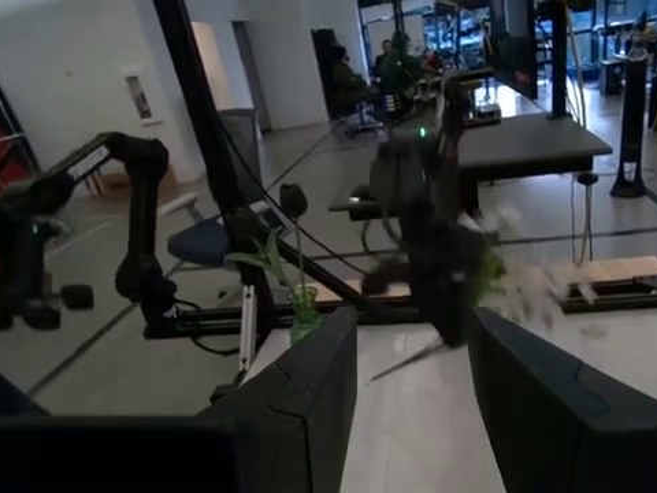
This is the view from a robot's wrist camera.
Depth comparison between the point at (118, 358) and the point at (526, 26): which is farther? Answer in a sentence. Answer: It's the point at (118, 358).
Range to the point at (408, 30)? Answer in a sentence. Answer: The camera is 4.81 metres from the point at (408, 30).
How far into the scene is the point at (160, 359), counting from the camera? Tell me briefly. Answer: 2.42 metres from the camera.
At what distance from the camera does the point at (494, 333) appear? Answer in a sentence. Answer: The camera is 0.09 metres from the point at (494, 333).
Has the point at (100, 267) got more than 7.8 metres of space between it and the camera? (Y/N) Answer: N.
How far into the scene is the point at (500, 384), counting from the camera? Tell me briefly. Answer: Depth: 0.08 metres.
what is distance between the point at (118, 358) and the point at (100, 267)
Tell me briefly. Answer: Estimated: 1.60 metres.
